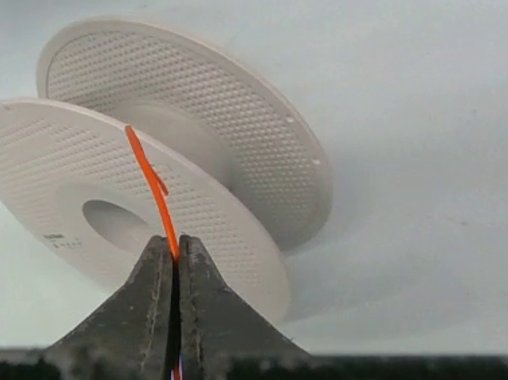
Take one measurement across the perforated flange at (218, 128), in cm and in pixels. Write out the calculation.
True size ≈ 17.3 cm
Edges: (63, 31), (330, 199)
Size in the image = sqrt((330 - 63)^2 + (199 - 31)^2) = 315 px
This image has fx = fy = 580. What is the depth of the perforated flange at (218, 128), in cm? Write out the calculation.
Distance = focal length * true size / size in the image = 580 * 17.3 / 315 = 31.9 cm
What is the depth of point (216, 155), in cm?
33.0
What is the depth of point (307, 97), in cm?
51.8
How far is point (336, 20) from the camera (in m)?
0.58
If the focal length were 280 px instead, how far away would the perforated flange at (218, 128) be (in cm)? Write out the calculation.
Distance = focal length * true size / size in the image = 280 * 17.3 / 315 = 15.4 cm
